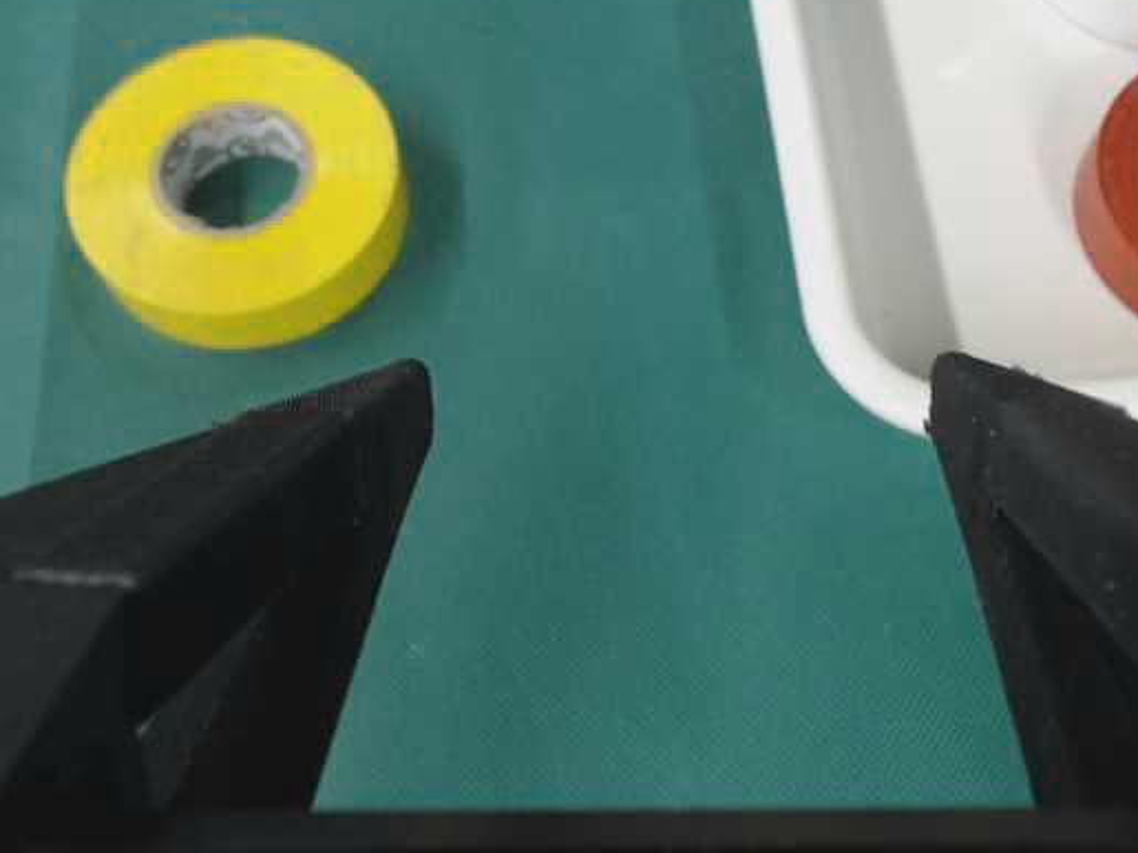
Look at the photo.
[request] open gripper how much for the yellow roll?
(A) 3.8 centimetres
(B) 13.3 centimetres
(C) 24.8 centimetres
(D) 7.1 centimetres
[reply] D
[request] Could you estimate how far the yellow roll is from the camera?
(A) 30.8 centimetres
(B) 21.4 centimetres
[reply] A
